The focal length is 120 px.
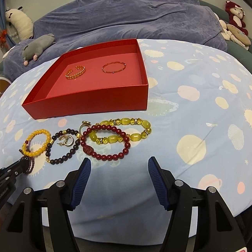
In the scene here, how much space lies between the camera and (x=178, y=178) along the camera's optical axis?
4.95 inches

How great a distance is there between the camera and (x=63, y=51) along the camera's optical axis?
0.745m

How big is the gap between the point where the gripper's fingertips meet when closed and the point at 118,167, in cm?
2.0

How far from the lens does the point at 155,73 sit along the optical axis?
0.246 metres

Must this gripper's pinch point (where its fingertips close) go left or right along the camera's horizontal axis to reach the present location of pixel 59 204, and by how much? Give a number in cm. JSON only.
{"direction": "left", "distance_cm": 3.3}

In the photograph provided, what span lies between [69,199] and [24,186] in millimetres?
165

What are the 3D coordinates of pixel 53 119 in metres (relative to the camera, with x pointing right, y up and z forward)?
(-0.142, 0.014, 0.206)

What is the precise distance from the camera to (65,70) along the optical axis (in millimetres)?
323

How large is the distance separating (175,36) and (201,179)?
98.7cm

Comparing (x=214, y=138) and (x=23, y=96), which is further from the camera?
(x=23, y=96)

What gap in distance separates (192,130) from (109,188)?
140 millimetres

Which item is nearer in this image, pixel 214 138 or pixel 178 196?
pixel 178 196

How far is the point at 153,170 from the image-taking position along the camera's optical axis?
104mm

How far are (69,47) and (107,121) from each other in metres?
0.940

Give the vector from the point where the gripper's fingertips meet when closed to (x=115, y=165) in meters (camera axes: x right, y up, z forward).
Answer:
(-0.008, -0.009, 0.019)

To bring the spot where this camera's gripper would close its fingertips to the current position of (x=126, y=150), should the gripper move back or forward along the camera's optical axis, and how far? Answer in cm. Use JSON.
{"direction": "forward", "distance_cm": 2.2}

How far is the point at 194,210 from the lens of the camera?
99 mm

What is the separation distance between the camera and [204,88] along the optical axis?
0.208m

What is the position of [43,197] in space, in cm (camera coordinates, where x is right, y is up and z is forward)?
(-5.8, -5.0, 5.8)

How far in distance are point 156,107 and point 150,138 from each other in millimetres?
59

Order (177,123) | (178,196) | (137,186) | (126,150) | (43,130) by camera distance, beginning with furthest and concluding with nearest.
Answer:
(43,130), (177,123), (126,150), (137,186), (178,196)

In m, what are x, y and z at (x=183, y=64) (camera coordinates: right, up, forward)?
(0.157, 0.166, 0.267)

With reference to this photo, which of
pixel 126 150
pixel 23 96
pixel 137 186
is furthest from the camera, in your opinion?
pixel 23 96

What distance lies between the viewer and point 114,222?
4.10 inches

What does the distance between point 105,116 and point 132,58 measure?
21.1 centimetres

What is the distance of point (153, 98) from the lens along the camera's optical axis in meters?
0.203
